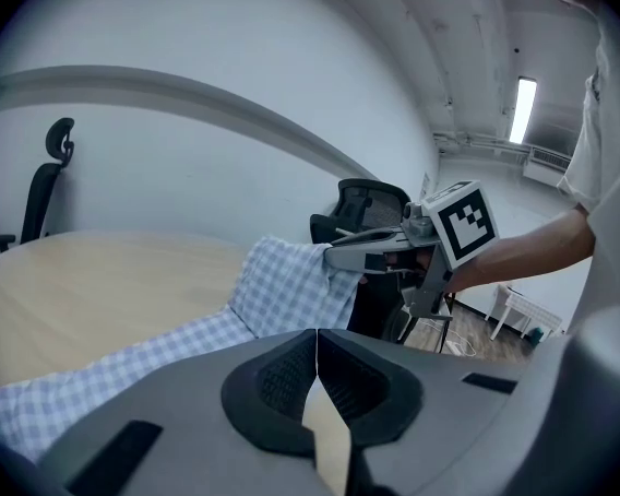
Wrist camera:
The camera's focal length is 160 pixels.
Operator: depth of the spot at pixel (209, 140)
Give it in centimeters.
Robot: 78.0 centimeters.
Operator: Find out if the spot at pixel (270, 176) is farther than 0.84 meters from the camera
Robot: Yes.
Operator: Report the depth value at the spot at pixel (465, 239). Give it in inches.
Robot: 4.7 inches.
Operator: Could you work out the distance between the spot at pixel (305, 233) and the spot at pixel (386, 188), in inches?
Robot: 40.6 inches.
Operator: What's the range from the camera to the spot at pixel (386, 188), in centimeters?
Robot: 46.1 centimeters.
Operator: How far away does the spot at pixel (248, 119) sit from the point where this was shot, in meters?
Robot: 0.859 meters.
